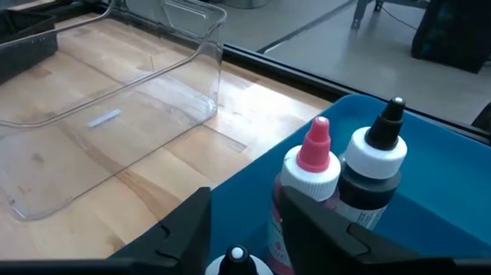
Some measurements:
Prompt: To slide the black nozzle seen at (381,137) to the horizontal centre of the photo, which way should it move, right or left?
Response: Left.

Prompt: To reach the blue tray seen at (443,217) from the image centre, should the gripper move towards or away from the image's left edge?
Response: Away from.

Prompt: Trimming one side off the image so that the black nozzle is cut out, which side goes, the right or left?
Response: Right.

